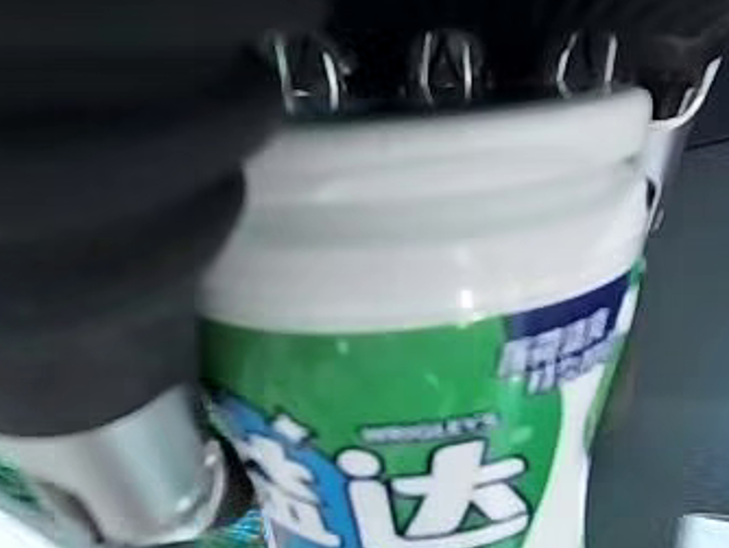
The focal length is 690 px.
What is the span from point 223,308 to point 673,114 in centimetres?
5.9

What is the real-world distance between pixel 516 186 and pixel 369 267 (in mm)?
17

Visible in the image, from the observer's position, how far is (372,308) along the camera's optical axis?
0.235ft

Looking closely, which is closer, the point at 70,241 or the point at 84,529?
the point at 70,241

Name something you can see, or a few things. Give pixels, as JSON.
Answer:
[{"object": "white lid", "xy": [431, 212]}]

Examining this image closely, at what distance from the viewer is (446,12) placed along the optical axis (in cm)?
7.4

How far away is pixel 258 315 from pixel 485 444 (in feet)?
0.096

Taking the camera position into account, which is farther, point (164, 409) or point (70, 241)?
point (164, 409)

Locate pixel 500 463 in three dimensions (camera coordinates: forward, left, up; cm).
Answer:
(7.8, -1.6, -2.2)

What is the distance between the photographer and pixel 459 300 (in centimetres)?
7.1

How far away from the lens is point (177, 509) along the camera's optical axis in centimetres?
8.6

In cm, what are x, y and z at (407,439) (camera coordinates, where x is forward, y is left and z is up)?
(7.6, -0.5, -1.9)

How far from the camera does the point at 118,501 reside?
0.083 meters

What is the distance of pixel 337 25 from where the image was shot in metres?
0.077

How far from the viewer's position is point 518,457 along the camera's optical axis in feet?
0.258

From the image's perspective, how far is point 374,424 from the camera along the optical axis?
0.076 m

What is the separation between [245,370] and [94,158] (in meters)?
0.030
